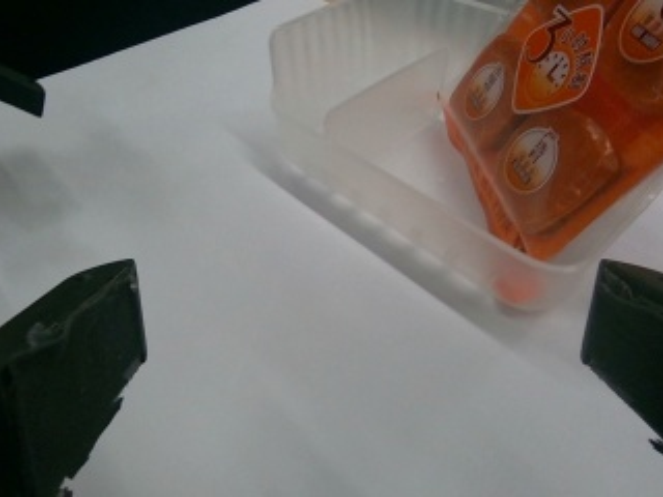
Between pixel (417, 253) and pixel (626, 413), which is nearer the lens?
pixel (626, 413)
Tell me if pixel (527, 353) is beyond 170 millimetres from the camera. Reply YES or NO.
YES
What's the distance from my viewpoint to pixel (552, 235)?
235 millimetres
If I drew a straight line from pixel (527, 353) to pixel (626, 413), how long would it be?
50 millimetres
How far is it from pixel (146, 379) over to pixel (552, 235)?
226 millimetres
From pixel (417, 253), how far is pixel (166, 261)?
160 millimetres
